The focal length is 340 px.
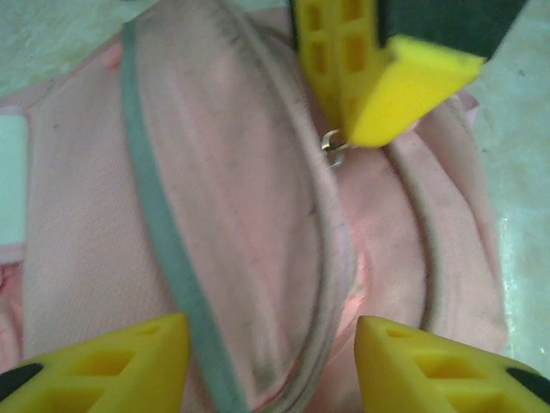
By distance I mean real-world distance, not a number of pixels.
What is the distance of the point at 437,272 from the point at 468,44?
0.227ft

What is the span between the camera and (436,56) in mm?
84

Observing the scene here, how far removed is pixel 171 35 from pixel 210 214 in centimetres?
9.1

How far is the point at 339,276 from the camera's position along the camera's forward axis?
0.313 feet

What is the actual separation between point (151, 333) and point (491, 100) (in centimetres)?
29.4

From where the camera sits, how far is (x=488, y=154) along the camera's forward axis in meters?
0.241

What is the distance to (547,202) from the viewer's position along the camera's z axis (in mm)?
218

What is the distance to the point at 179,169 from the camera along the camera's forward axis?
0.408ft

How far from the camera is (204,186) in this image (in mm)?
119

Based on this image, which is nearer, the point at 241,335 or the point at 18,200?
the point at 241,335

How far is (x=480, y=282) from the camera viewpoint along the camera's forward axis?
12.3 cm

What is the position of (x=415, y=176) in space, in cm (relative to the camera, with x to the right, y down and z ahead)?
(5.6, -1.2, 12.8)

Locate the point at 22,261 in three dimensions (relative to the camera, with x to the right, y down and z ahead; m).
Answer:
(-0.124, 0.026, 0.168)

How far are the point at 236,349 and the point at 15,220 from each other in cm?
15.0

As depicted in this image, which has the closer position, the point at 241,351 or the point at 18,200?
the point at 241,351

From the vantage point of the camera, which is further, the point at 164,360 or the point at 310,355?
the point at 310,355

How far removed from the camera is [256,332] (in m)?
0.102
